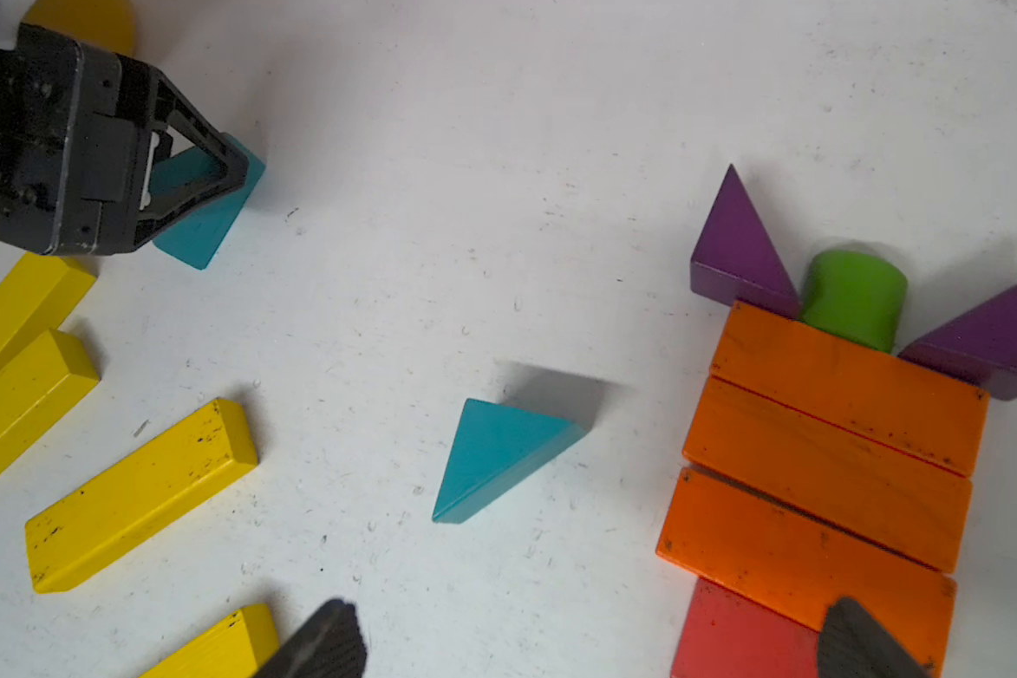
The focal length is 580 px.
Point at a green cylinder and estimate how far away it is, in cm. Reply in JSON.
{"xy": [855, 301], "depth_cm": 21.5}
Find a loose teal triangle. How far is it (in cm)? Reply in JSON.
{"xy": [495, 453], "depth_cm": 20.2}
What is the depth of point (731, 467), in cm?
20.5
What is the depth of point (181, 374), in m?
0.267
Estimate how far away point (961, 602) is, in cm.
19.2
